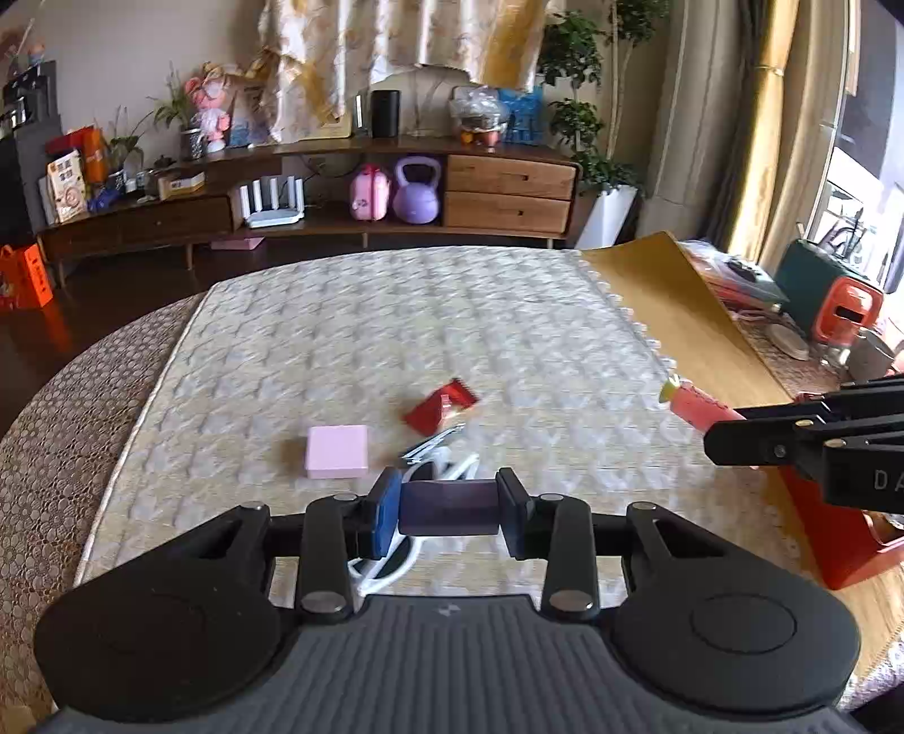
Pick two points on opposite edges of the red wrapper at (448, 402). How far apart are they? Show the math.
Physical span ≈ 5.7 cm
Edge pixels: (412, 430), (468, 387)
Apparent span = √((468 - 412)² + (430 - 387)²) = 71 px
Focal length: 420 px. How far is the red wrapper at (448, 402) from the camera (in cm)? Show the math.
Depth = focal length × physical span / apparent span = 420 × 5.7 / 71 = 33.7 cm
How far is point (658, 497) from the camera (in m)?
0.288
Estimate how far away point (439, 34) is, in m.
1.255
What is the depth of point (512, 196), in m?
1.528
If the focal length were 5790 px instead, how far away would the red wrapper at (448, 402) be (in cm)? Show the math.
Depth = focal length × physical span / apparent span = 5790 × 5.7 / 71 = 464.8 cm
